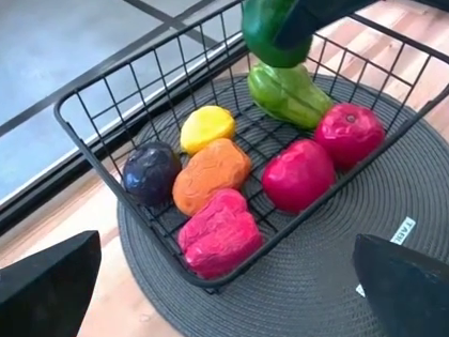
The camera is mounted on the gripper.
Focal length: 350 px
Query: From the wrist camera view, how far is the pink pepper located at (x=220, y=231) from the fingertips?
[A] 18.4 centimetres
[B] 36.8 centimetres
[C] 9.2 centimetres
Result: A
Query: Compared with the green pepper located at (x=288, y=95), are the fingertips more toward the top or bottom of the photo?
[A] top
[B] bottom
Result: B
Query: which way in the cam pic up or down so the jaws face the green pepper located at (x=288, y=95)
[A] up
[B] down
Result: A
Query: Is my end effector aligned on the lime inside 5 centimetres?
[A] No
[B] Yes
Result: A
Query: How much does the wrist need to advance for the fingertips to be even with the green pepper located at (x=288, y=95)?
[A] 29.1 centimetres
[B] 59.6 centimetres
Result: A
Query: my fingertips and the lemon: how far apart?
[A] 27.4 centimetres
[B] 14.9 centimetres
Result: A
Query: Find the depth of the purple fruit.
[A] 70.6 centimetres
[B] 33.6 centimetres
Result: B
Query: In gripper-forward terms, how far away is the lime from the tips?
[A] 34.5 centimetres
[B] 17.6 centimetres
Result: B
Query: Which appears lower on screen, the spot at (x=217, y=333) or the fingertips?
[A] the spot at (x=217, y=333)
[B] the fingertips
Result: A
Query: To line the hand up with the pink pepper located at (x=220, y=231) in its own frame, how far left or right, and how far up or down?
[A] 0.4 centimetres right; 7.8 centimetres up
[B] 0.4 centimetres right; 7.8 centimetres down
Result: B
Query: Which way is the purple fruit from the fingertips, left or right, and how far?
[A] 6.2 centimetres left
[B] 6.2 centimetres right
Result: A
